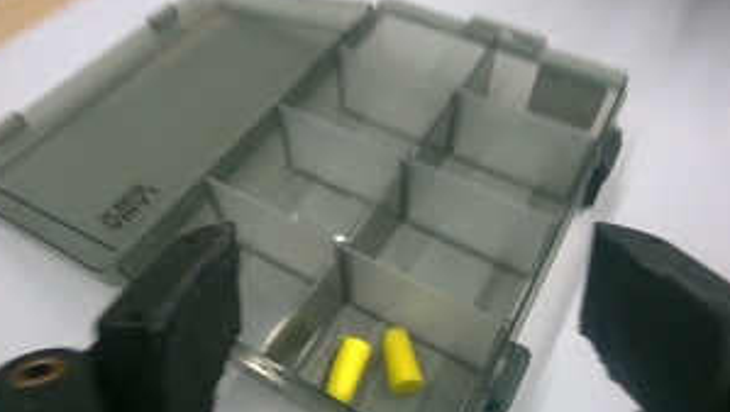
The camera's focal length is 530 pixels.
Question: Tell me the distance from the viewpoint to pixel (433,30). Report lengths in cm.
Answer: 28.3 cm

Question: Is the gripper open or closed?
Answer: It is open.

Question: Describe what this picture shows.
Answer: A gripper's two black fingers are in front of an open, see-through grey box divided into compartments, with two small yellow cylinders in the nearest one, on a white surface.

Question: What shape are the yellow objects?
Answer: They are short cylinders, a bit like small plugs.

Question: What is the depth value of pixel (386,259)? Report lengths in cm.
Answer: 23.3 cm

Question: Work out how far the organizer box at (423,193) is from the camera's viewpoint. Report lengths in cm.
Answer: 22.4 cm

